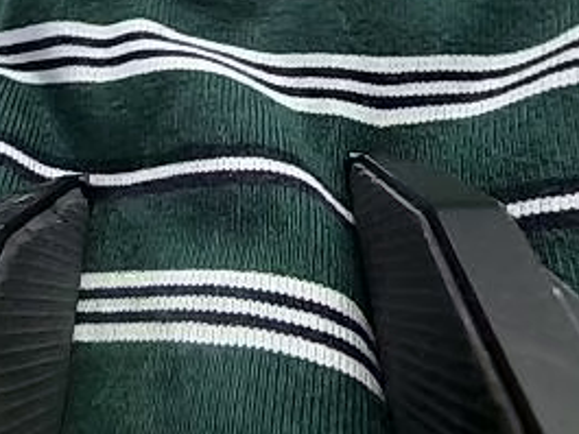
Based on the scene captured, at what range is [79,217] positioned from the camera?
0.303ft

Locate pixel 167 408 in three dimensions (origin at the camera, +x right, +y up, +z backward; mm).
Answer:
(-16, -24, -85)

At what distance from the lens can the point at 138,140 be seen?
0.331ft

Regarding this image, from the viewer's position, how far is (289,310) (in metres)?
0.090

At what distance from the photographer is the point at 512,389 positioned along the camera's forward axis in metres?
0.061

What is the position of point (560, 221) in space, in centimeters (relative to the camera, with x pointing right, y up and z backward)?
(3.5, 0.0, -9.6)

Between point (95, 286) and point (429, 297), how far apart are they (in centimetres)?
4.8

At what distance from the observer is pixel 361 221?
0.315 ft

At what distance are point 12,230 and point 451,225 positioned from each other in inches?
1.93

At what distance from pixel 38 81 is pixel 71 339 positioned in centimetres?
4.4

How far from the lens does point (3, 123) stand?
0.103m

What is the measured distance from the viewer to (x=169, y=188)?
0.323 feet

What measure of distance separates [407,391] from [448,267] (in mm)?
17

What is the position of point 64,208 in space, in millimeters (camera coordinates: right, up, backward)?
(-31, 1, -87)

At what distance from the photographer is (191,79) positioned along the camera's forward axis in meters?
0.102

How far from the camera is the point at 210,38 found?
0.111 metres
